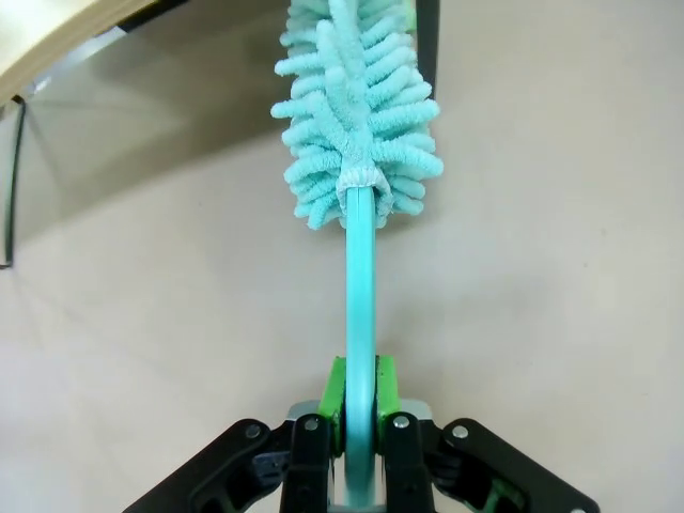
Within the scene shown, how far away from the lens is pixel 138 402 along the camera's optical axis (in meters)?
0.246

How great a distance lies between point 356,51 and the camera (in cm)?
13.5

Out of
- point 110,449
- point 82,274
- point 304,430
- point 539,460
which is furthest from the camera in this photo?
point 82,274

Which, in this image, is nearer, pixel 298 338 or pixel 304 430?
pixel 304 430

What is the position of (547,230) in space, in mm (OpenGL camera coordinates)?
(130, 22, -216)

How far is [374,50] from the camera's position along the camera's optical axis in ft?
0.448

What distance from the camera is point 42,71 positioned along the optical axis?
0.356 feet

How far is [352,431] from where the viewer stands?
0.376ft

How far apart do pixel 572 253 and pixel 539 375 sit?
0.078 metres

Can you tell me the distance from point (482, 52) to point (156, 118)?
257 millimetres

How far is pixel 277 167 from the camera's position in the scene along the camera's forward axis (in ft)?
0.815

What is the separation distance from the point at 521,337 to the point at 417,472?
0.157m

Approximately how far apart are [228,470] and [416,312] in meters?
0.158

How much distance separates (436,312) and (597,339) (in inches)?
4.31

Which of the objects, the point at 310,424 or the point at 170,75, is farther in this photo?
the point at 170,75

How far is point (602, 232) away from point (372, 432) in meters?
0.200

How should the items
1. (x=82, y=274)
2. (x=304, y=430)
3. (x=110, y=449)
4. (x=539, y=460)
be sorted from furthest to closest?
(x=82, y=274)
(x=110, y=449)
(x=539, y=460)
(x=304, y=430)

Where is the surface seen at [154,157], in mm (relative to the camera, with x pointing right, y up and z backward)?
(-143, 84, -268)

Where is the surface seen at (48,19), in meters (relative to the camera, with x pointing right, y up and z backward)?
(-0.120, 0.101, -0.101)

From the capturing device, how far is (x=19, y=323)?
10.85 inches

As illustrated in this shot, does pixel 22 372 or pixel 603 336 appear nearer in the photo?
pixel 603 336

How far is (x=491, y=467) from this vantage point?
0.273 ft

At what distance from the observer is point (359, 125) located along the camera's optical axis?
5.24 inches
